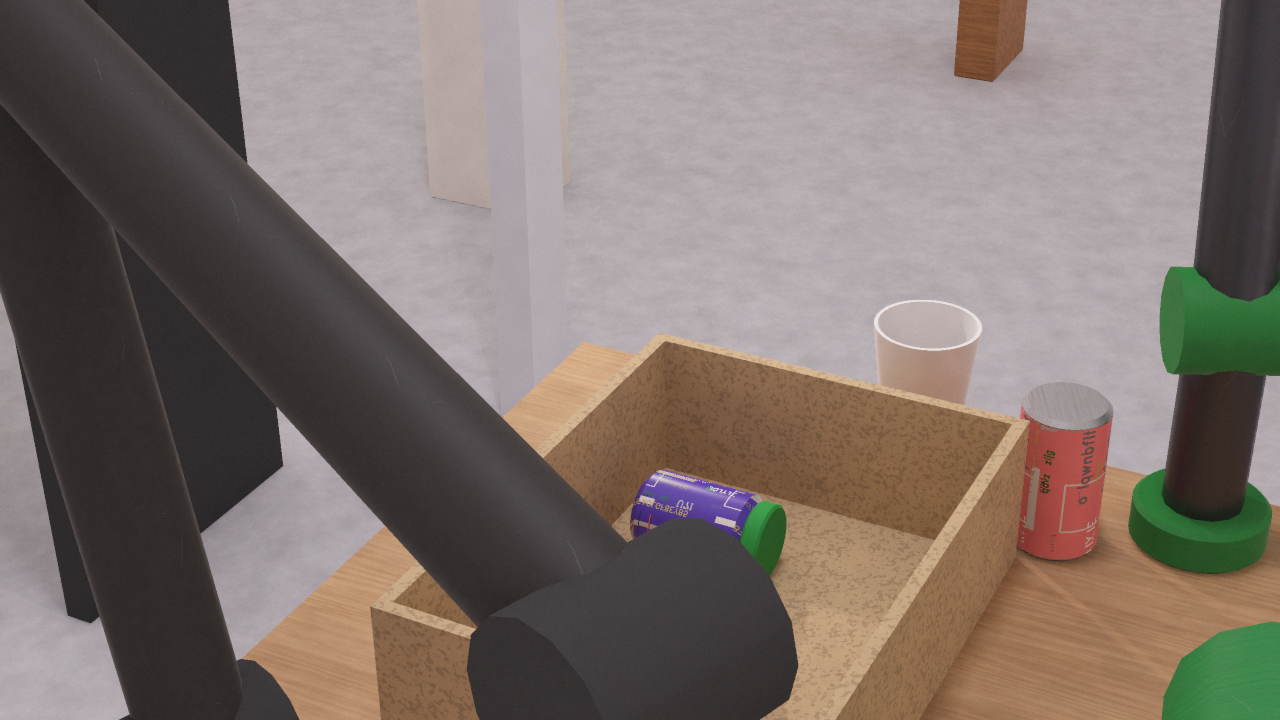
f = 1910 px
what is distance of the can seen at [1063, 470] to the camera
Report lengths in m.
1.39
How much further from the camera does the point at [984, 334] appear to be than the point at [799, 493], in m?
2.09
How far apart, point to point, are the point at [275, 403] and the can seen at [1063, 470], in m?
0.77
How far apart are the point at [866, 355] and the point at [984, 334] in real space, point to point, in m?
0.24
